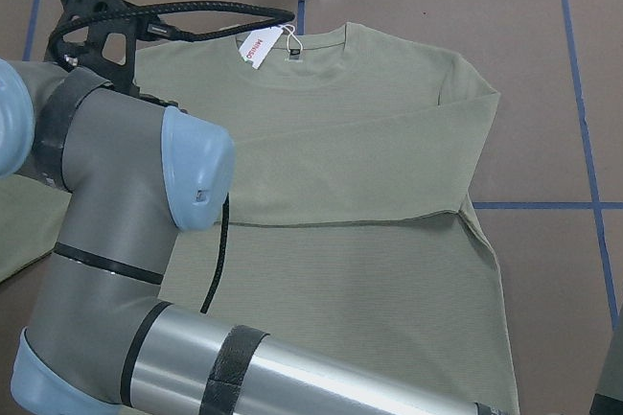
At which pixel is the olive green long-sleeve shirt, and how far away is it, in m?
(354, 218), 0.888 m
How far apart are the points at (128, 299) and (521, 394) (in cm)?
53.7
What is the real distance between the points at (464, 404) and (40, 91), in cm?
33.8
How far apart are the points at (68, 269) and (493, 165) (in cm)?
65.8
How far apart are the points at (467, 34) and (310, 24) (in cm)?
23.6
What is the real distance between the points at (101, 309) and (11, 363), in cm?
46.3
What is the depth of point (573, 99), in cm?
97.1
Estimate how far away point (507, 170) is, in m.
0.927
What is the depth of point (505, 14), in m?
1.021
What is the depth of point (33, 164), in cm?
44.5
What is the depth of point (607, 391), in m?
0.418
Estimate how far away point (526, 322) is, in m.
0.849
